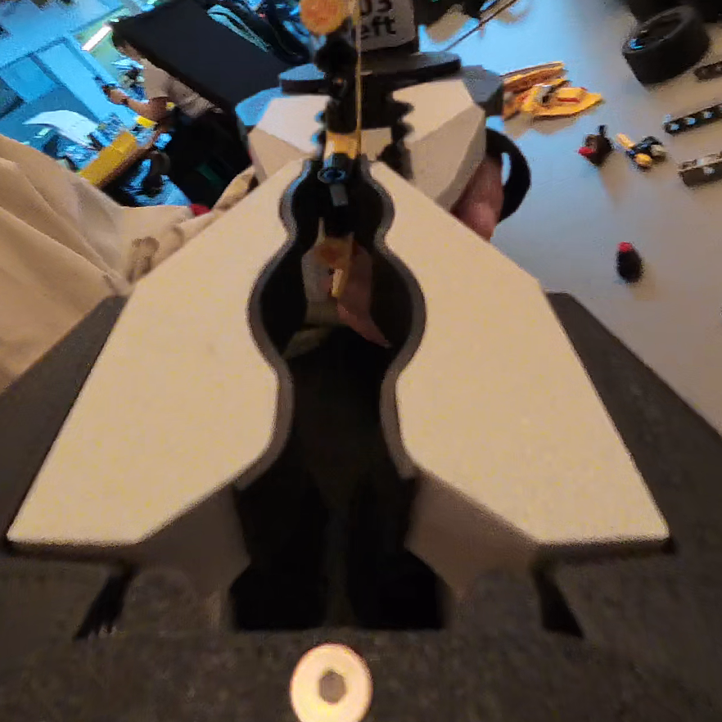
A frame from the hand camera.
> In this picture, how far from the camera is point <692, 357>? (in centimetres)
23.0 cm
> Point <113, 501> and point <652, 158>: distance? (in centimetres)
32.0 cm
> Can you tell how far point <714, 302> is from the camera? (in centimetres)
23.8 cm
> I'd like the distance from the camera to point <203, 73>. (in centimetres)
119.6 cm
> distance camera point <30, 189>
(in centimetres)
36.7 cm
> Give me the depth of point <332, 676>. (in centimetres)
5.8 cm
